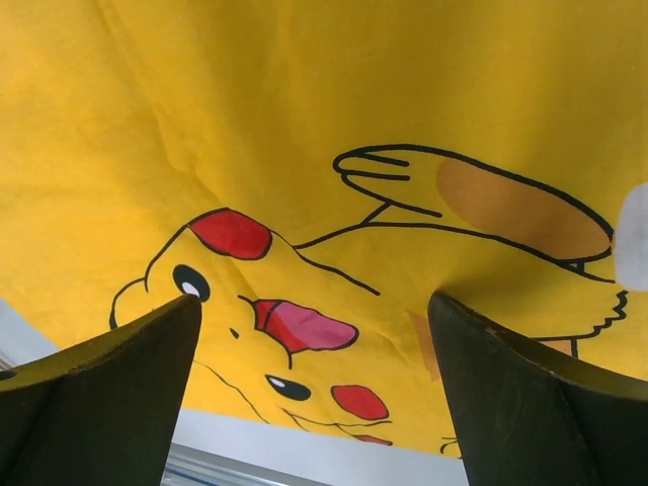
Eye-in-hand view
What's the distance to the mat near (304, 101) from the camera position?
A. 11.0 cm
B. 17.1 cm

A

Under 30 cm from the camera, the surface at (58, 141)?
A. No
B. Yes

B

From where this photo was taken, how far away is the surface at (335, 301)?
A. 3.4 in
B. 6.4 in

B

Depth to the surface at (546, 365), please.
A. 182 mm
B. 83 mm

B

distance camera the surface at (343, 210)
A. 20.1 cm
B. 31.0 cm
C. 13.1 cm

C

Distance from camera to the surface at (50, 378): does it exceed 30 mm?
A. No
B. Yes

B

